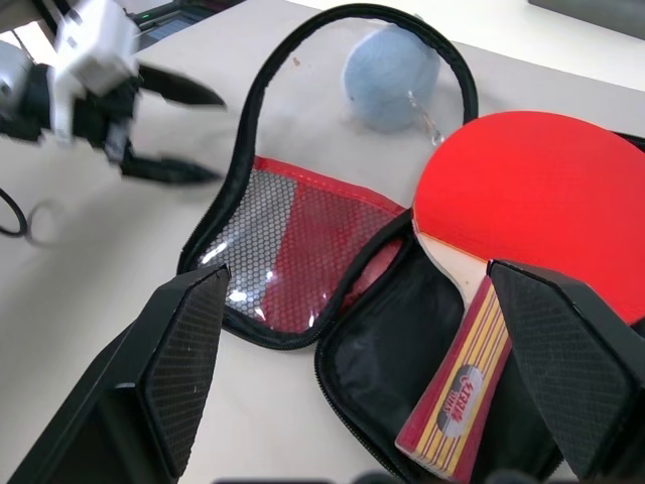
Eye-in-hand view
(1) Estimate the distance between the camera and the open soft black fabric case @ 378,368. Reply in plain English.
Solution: Looks like 0.208 m.
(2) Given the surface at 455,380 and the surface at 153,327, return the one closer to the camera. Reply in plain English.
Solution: Going with the surface at 153,327.
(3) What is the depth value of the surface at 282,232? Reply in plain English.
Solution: Close to 0.283 m.
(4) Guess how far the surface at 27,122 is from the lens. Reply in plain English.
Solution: Depth: 0.265 m.
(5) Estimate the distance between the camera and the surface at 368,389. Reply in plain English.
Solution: 0.202 m, roughly.
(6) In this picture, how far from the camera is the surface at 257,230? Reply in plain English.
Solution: 0.286 m, roughly.
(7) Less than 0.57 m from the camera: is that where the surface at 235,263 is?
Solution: yes
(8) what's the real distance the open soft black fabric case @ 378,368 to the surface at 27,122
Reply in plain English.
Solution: roughly 0.277 m
